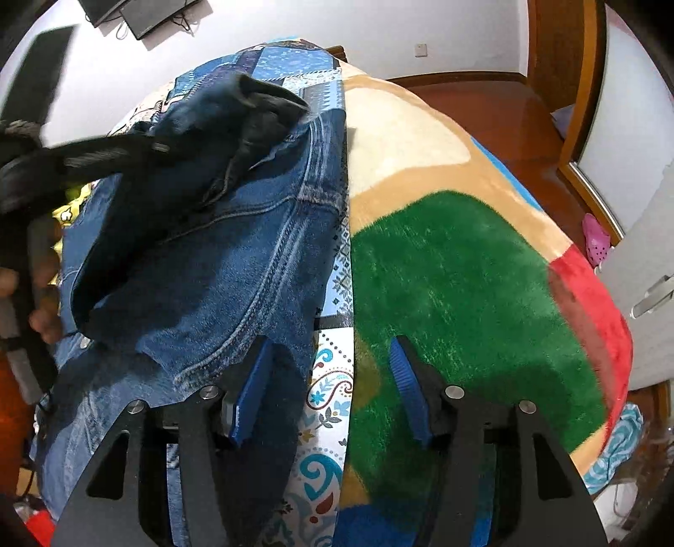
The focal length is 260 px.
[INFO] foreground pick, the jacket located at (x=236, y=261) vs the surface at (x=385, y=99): The jacket located at (x=236, y=261)
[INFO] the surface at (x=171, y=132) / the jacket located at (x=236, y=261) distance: 3.8 inches
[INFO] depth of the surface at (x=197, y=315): 4.9 inches
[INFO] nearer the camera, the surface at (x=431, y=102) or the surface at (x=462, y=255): The surface at (x=462, y=255)
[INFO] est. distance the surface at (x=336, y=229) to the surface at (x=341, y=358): 2.9 inches
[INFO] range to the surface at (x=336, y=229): 6.0 inches
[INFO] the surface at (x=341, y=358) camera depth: 4.7 inches
